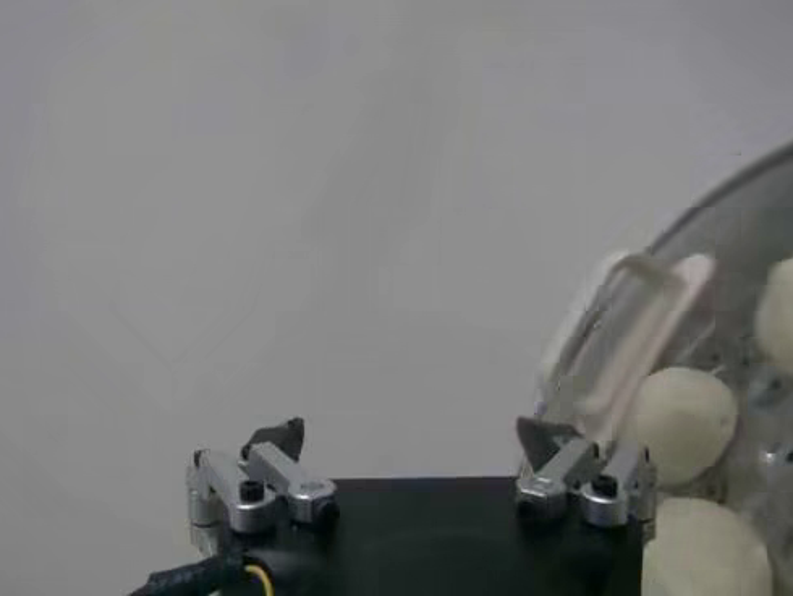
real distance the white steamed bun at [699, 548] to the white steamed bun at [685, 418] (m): 0.088
